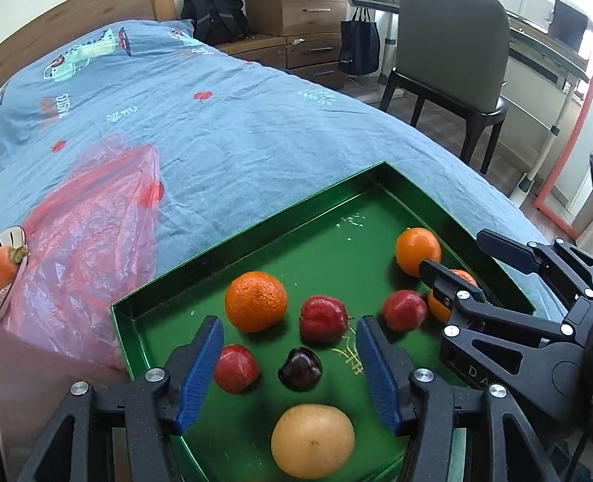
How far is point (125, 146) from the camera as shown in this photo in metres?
0.36

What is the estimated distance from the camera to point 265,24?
117.2 centimetres

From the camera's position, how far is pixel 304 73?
138.1 cm

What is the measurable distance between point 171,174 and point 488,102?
94.1cm

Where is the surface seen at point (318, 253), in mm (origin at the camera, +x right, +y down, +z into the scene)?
(19, 11, 240)

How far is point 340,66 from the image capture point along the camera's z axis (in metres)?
1.27

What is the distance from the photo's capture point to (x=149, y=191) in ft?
0.94

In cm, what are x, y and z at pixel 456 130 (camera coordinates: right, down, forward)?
(98.1, -68.5, 136.7)

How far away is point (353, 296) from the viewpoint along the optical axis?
0.21m

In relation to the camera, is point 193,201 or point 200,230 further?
point 193,201

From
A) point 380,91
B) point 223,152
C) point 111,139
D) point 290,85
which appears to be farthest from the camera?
point 380,91

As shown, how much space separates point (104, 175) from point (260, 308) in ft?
1.03

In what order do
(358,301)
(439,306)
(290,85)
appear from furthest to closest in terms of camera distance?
(290,85)
(358,301)
(439,306)

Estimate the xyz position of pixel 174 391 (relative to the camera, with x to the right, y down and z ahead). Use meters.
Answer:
(-0.038, 0.047, 0.069)

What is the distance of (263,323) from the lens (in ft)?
0.60

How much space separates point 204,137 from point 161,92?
31.7 cm

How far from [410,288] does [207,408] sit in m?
0.19

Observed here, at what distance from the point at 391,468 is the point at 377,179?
27.0cm

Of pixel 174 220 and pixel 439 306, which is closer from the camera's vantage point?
pixel 439 306

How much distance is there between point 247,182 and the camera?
29.4 centimetres

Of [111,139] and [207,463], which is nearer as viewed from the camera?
[207,463]

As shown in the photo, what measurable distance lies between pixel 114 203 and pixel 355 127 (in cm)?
34.1

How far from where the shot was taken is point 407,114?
56.84 inches
